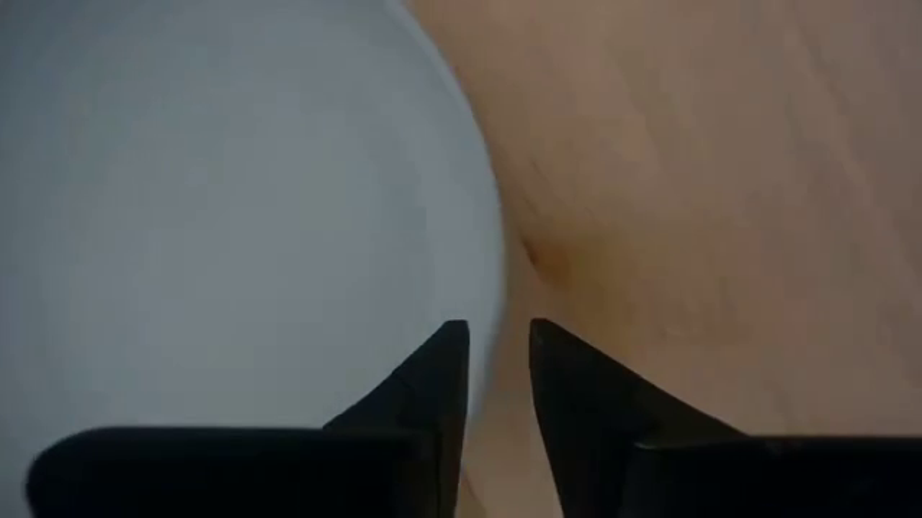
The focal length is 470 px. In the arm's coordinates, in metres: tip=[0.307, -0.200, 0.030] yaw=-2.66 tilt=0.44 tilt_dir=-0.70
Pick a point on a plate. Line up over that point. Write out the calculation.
Plate: at (251, 229)
Where the gripper would land: (517, 331)
Error right in the image ~ -0.087 m
Error up in the image ~ 0.033 m
Image right, in the arm's axes = (cos(yaw), sin(yaw)) = (cos(-2.66), sin(-2.66)) = (-0.886, -0.463)
Image up, in the arm's axes = (-sin(yaw), cos(yaw)) = (0.463, -0.886)
Move = error right * image right + error up * image up = -0.087 * (-0.886, -0.463) + 0.033 * (0.463, -0.886) = (0.092, 0.011) m
New position = tip + move = (0.307, -0.200) + (0.092, 0.011) = (0.399, -0.189) m
Length of the move = sqrt(0.092**2 + 0.011**2) = 0.093 m
Lined up to begin with (within 0.02 m)? 0.093 >= 0.02, so no
